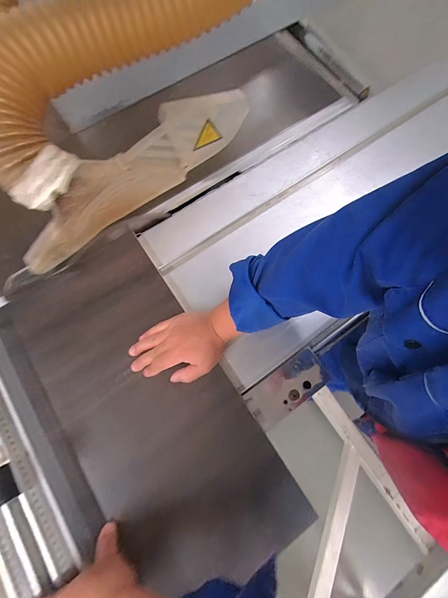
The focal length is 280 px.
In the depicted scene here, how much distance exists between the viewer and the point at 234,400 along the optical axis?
0.496 meters

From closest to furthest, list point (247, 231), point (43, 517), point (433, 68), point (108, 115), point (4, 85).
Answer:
point (4, 85)
point (43, 517)
point (247, 231)
point (108, 115)
point (433, 68)

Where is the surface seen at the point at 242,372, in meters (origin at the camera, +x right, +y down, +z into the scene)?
(0.035, 0.132, 0.511)

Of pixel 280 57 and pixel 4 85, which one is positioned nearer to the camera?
pixel 4 85

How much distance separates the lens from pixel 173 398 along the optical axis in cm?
49.8

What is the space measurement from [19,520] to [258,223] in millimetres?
609

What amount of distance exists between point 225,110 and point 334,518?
2.439 feet

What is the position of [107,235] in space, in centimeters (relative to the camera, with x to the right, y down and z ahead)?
(-23.6, -13.3, 56.7)

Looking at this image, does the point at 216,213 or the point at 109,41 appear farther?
the point at 216,213

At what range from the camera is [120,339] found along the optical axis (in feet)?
1.653

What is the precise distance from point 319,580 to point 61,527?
426 mm

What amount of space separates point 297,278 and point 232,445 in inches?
12.70

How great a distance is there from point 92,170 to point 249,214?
1.016 ft

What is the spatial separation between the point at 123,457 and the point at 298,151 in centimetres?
70.6

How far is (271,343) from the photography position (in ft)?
1.709

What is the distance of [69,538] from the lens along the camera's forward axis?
423mm

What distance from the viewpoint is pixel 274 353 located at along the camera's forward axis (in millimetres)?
519

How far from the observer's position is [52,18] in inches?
11.80

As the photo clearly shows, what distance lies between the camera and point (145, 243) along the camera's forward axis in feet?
1.842

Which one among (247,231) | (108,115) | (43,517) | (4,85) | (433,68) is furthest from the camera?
(433,68)

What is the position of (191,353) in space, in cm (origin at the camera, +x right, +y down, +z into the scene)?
(-5.2, 8.6, 45.9)

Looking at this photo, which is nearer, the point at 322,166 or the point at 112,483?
the point at 112,483

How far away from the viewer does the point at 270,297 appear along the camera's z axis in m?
0.359
